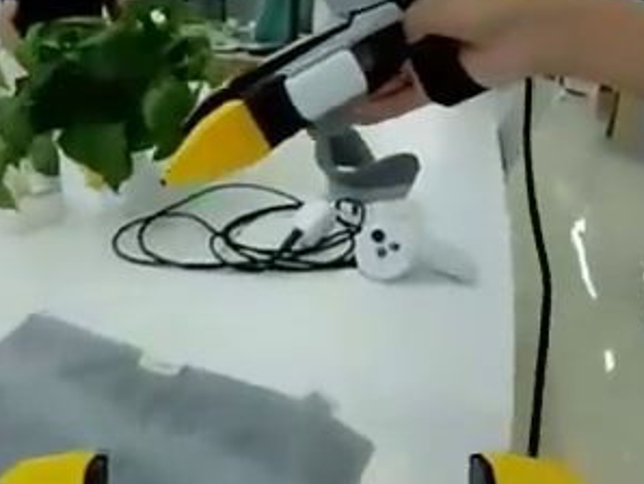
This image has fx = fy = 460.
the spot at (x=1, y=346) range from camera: 33.8 cm
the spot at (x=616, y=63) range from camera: 18.7 cm
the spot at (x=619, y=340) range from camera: 161.9 cm
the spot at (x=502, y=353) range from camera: 38.8 cm
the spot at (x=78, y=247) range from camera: 51.0 cm
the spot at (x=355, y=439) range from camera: 29.7 cm
